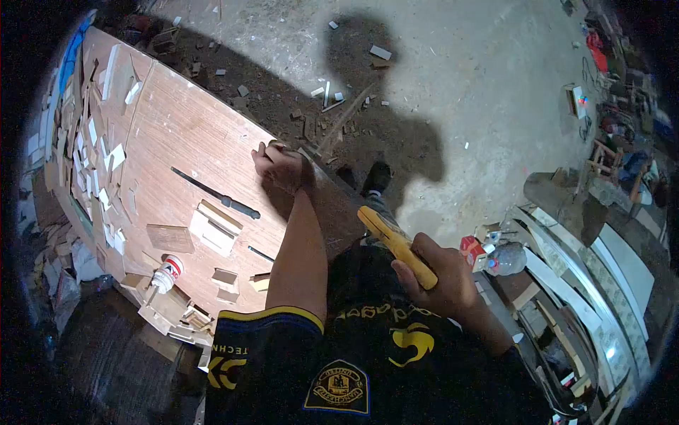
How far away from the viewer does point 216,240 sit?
1.655 feet

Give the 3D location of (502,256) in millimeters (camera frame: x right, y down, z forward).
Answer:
(1315, 319, 1546)

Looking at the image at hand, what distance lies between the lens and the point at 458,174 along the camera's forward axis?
4.361ft

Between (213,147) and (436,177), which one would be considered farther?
(436,177)

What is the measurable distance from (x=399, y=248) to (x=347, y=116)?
1.041 m

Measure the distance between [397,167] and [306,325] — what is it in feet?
3.883

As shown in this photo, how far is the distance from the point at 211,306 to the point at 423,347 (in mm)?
807

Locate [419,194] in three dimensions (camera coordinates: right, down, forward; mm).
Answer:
(451, -168, 1384)

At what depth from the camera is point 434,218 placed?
4.788 feet

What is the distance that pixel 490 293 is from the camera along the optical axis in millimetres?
1596

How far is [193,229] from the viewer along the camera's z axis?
0.493 m

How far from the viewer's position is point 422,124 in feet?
3.833

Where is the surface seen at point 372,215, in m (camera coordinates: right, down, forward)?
(0.028, -0.006, 0.289)

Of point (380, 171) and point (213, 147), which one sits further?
point (380, 171)

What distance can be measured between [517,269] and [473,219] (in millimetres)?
676

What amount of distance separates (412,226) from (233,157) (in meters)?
1.261

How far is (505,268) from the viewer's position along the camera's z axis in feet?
4.767

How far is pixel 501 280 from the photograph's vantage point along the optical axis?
1663 millimetres

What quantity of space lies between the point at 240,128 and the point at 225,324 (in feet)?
1.348

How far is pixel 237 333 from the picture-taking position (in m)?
0.203
